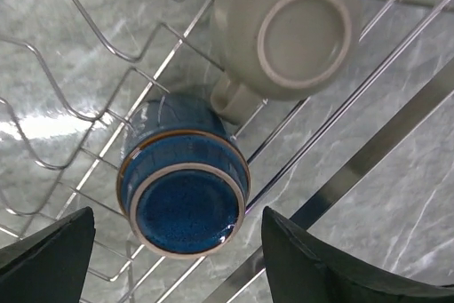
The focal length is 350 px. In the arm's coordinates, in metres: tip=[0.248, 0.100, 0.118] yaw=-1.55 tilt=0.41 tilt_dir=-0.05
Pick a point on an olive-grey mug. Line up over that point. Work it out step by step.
Olive-grey mug: at (288, 34)
Spot straight below the gripper: (175, 212)
Offset right in the picture: about 0.047 m
Offset up in the picture: about 0.070 m
Picture right, in the arm's axes = (cos(yaw), sin(yaw)) = (cos(-1.55), sin(-1.55)) = (0.021, -1.000)
Picture up, in the arm's axes = (-sin(yaw), cos(yaw)) = (1.000, 0.021)
Move = offset right * picture right + offset up * picture up = 0.047 * (0.021, -1.000) + 0.070 * (1.000, 0.021) = (0.071, -0.046) m
Goal = tip + move = (0.248, 0.100) + (0.071, -0.046) = (0.319, 0.054) m
Length of the move = sqrt(0.071^2 + (-0.046)^2) = 0.085 m
Lined up before moving (within 0.02 m)? 0.085 >= 0.02, so no
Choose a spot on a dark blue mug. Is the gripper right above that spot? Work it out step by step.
Dark blue mug: at (186, 188)
Spot straight below the gripper: (175, 212)
Offset right in the picture: about 0.004 m
Offset up in the picture: about 0.012 m
Picture right, in the arm's axes = (cos(yaw), sin(yaw)) = (cos(-1.55), sin(-1.55)) = (0.021, -1.000)
Picture up, in the arm's axes = (-sin(yaw), cos(yaw)) = (1.000, 0.021)
Move = offset right * picture right + offset up * picture up = 0.004 * (0.021, -1.000) + 0.012 * (1.000, 0.021) = (0.012, -0.004) m
Goal = tip + move = (0.248, 0.100) + (0.012, -0.004) = (0.260, 0.096) m
Length of the move = sqrt(0.012^2 + (-0.004)^2) = 0.013 m
Lined up (within 0.02 m)? 0.013 < 0.02, so yes
